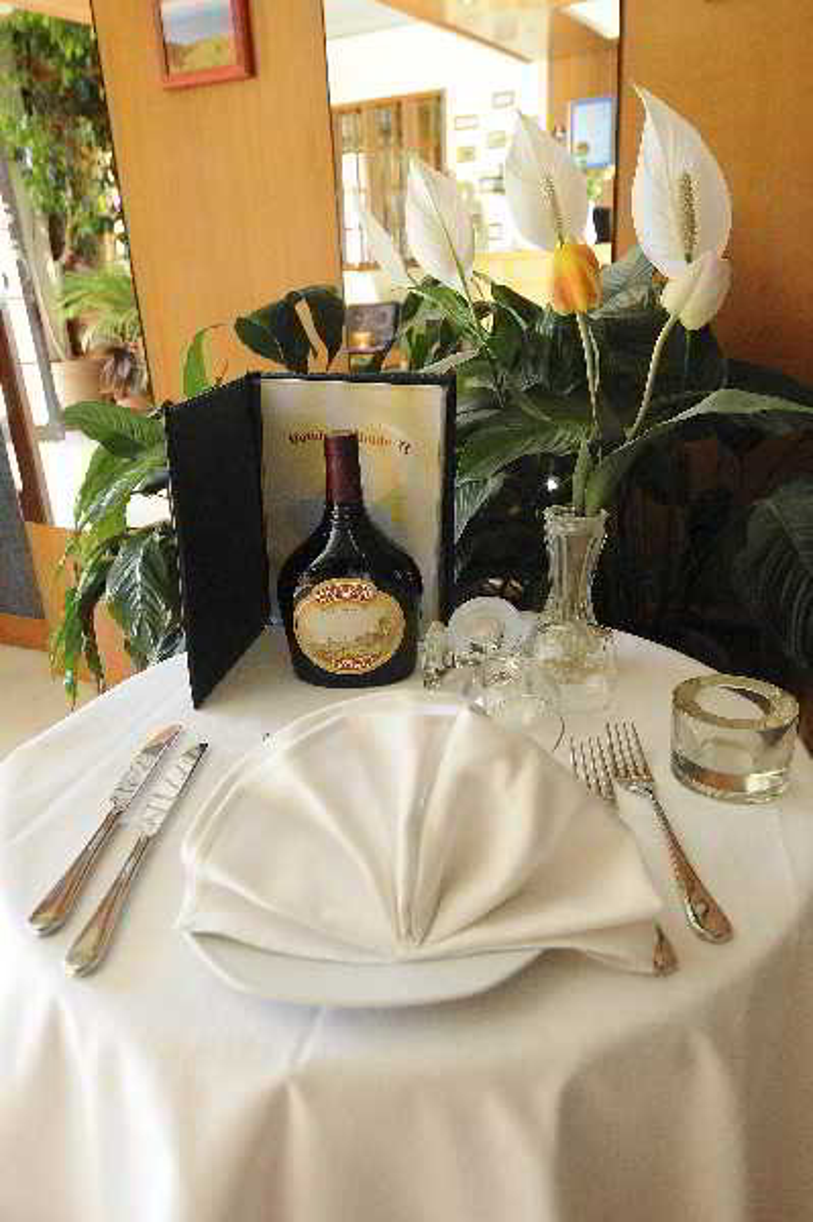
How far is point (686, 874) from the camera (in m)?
0.55
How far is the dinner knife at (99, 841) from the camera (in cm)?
60.7
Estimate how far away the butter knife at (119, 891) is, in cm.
57.5
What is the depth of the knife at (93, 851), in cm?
60.7
